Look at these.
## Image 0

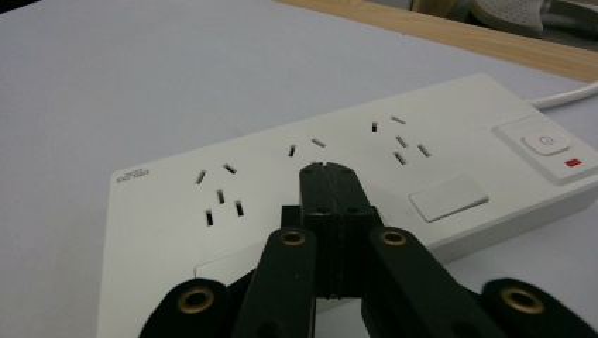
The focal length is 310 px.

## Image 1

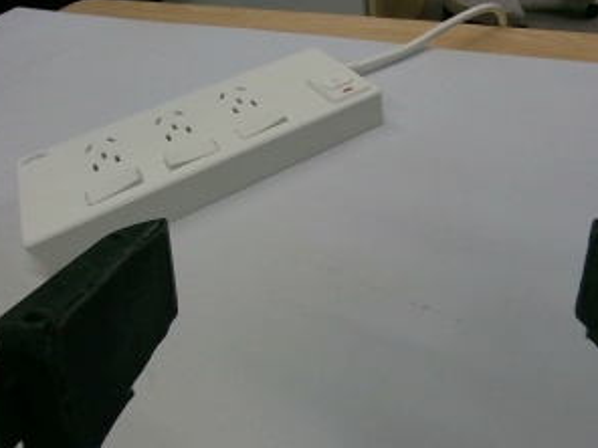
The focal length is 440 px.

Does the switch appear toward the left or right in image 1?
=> left
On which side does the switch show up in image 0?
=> right
